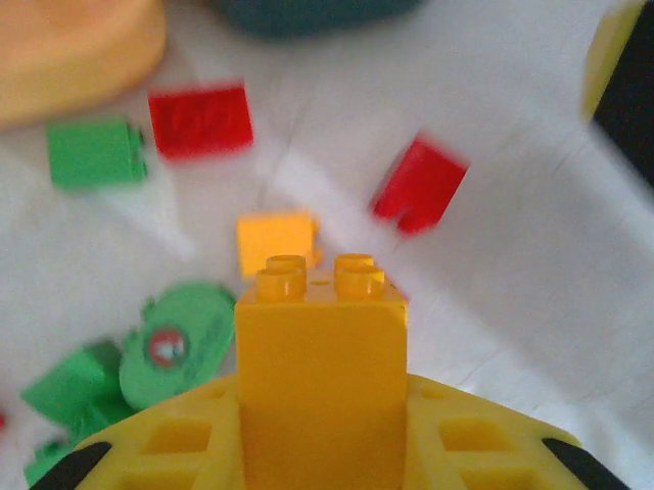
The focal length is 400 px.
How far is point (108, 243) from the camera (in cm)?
21.1
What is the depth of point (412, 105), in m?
0.24
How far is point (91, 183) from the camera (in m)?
0.20
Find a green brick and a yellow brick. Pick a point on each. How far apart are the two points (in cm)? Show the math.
Green brick: at (94, 153), depth ≈ 19.9 cm
Yellow brick: at (267, 235), depth ≈ 20.6 cm
Difference in the image plane ≈ 9.5 cm
Depth difference = 20.6 − 19.9 = 0.7 cm
Total distance = √(difference in the image plane² + depth difference²) = √(9.5² + 0.7²) = 9.5 cm
